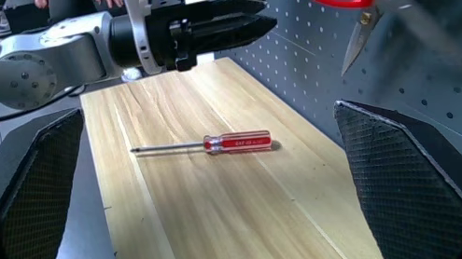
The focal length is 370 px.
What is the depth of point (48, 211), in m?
0.074
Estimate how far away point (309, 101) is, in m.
0.500
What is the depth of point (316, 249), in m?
0.334
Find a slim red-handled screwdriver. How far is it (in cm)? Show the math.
Position in the image: (257, 141)
Edge pixels: (132, 151), (271, 140)
Span in pixels = √((271 - 132)² + (151 - 140)²) = 139 px
Actual span ≈ 18.2 cm
Depth = focal length × actual span / span in pixels = 370 × 18.2 / 139 = 48.4 cm
